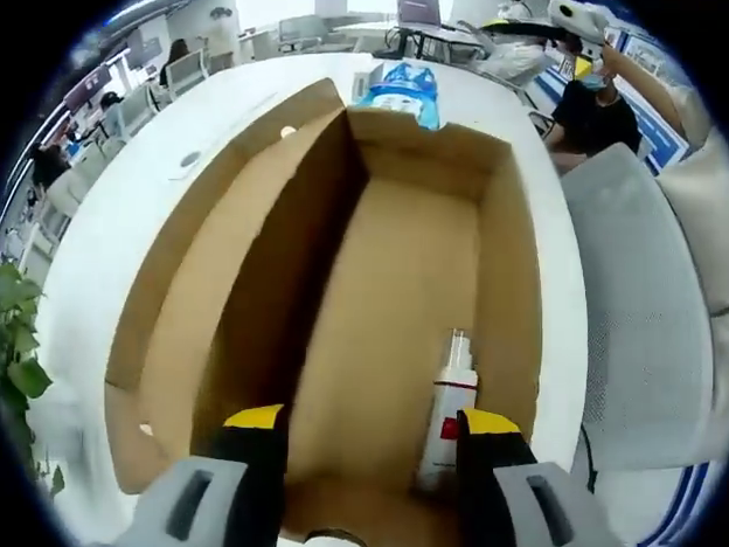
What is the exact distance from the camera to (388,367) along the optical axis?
17.0 cm

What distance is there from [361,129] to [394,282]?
14.3 centimetres

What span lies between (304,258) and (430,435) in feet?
0.492

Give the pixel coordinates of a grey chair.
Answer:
(637,307)

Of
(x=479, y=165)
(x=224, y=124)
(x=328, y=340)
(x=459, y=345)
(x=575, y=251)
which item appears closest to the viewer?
(x=459, y=345)

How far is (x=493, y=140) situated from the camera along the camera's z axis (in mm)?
172

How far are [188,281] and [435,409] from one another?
204 millimetres

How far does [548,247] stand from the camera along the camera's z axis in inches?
9.01

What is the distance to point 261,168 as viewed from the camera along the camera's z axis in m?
0.196

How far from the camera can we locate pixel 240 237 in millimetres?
129

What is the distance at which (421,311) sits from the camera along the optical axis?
0.190m

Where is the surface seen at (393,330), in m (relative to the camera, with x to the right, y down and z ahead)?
(0.022, 0.043, 0.183)

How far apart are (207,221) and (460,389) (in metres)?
0.275

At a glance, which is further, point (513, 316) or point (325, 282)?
point (325, 282)

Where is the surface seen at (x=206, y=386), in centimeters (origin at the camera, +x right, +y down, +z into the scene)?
(-7.3, 4.9, 8.7)

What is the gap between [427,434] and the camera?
0.134m

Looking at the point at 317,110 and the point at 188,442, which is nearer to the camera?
the point at 188,442

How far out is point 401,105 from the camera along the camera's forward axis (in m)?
0.277
